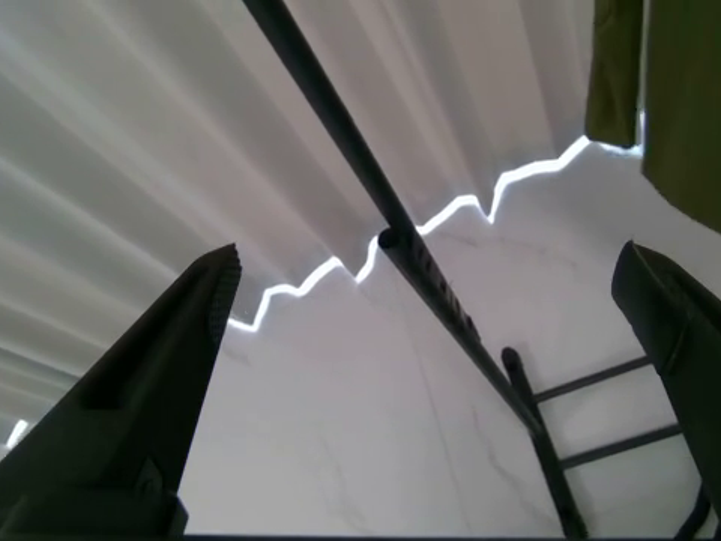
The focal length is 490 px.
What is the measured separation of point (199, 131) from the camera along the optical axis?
1037 millimetres

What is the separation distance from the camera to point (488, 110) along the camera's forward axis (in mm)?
1184

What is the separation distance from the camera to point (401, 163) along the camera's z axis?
1240 mm

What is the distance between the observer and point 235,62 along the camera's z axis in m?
0.961

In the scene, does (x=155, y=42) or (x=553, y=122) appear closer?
(x=155, y=42)

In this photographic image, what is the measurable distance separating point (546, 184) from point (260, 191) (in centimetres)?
75.0

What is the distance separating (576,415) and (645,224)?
19.25 inches

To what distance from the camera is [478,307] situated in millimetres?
1197

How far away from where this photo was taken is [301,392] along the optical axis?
1306mm

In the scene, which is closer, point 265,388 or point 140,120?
point 140,120

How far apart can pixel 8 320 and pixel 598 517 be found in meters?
1.439

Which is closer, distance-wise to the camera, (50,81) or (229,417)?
(50,81)

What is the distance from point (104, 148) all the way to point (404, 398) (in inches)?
33.91

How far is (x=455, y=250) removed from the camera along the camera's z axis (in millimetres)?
1313

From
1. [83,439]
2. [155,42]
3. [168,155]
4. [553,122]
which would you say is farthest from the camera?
[553,122]

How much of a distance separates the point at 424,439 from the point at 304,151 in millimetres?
726

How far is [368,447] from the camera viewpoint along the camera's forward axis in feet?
3.751

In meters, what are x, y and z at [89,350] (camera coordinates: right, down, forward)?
(-0.787, 0.235, 1.450)

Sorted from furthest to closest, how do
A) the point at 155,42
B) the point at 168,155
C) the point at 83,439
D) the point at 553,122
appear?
the point at 553,122, the point at 168,155, the point at 155,42, the point at 83,439

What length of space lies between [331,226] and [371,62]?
44.8 cm

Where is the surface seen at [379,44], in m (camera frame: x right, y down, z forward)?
(0.039, -0.457, 0.982)

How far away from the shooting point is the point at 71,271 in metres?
1.214

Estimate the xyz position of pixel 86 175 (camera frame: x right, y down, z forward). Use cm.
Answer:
(-58.1, -20.2, 106.0)
